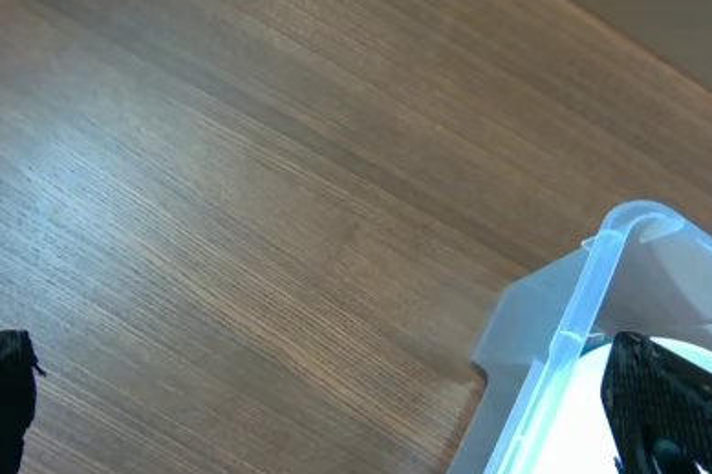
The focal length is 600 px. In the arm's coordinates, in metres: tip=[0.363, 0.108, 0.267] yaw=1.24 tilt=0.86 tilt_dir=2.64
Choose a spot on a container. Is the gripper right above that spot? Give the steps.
Container: pixel (654, 280)
Spot straight below the gripper: (226, 381)
Gap right in the picture ≈ 0.227 m
Gap up in the picture ≈ 0.055 m
Picture right, in the arm's axes = (cos(yaw), sin(yaw)) = (cos(1.24), sin(1.24)) = (0.325, 0.946)
Picture up, in the arm's axes = (-sin(yaw), cos(yaw)) = (-0.946, 0.325)
Move = gap right * picture right + gap up * picture up = 0.227 * (0.325, 0.946) + 0.055 * (-0.946, 0.325) = (0.022, 0.233) m
New position = tip + move = (0.363, 0.108) + (0.022, 0.233) = (0.385, 0.341) m
Length of the move = sqrt(0.022^2 + 0.233^2) = 0.234 m
Lined up (within 0.02 m)? 0.234 >= 0.02, so no
